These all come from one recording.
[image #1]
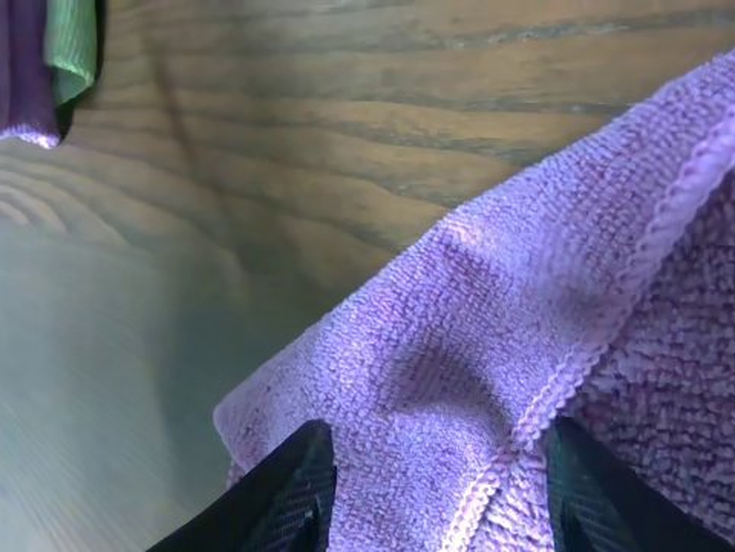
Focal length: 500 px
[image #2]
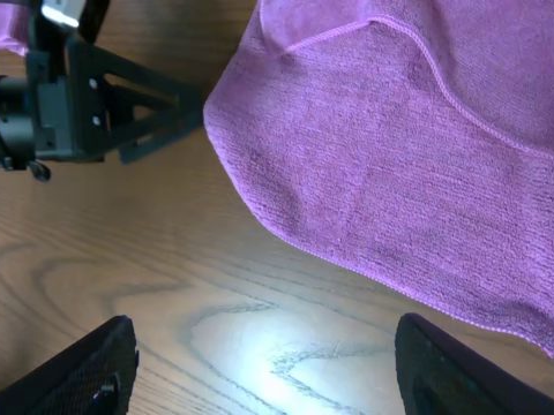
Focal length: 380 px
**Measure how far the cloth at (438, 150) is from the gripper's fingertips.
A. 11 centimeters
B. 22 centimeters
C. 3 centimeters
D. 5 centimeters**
B

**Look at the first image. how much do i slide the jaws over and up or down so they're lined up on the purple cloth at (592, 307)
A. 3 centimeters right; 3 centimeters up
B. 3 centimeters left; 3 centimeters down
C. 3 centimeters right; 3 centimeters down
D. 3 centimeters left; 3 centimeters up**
A

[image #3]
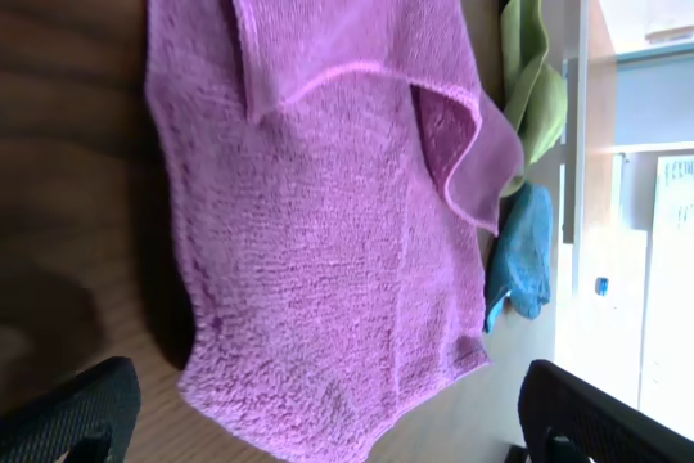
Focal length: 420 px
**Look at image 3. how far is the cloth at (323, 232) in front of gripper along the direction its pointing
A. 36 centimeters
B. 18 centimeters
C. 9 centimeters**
C

